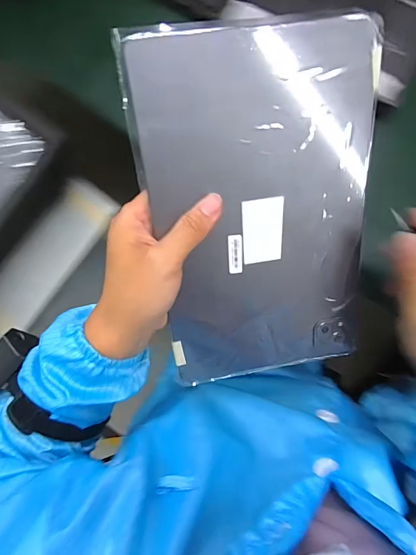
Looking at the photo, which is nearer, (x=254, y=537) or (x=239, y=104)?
(x=254, y=537)

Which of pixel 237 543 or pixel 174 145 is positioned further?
pixel 174 145

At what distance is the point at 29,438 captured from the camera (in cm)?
30.4

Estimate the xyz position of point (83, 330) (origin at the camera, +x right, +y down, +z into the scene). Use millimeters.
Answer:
(-100, 44, 285)

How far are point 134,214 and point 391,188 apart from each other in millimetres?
325

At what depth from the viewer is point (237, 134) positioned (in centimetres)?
27.9

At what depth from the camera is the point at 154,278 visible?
0.25 meters

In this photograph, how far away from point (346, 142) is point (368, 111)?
0.02 m

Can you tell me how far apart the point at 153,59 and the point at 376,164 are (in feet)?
1.01

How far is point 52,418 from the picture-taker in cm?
30.0

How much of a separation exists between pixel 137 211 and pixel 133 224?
10 millimetres

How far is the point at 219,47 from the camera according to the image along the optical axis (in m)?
0.26

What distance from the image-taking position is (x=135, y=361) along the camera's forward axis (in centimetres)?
31.9

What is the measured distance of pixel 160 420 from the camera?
12.76 inches

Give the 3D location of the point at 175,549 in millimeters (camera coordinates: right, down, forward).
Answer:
(-18, 151, 181)

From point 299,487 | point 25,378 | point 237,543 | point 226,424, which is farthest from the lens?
point 226,424

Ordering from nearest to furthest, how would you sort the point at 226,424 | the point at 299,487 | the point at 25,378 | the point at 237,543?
1. the point at 237,543
2. the point at 299,487
3. the point at 25,378
4. the point at 226,424

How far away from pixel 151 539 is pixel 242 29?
31.3 centimetres

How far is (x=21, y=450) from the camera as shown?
295 mm

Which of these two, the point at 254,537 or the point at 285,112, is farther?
the point at 285,112

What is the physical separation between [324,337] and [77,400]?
0.22 metres

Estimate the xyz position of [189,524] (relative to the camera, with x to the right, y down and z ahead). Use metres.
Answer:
(-0.012, 0.149, 0.199)

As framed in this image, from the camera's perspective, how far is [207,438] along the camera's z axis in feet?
0.96
